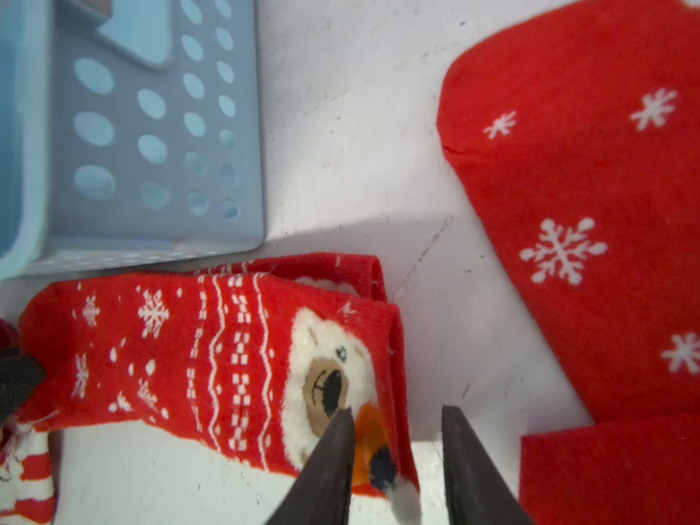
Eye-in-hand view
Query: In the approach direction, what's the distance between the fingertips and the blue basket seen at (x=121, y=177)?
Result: 2.7 cm
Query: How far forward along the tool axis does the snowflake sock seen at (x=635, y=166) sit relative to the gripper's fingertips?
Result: 3.3 cm
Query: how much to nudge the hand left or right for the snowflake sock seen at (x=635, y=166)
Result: 7.5 cm to the right
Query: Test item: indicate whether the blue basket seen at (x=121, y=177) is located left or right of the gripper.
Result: left
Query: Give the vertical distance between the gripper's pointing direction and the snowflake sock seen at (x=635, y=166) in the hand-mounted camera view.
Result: 7.0 cm up
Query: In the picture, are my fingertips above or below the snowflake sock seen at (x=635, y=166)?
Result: below
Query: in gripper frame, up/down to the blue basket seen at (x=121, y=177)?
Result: 6.8 cm up
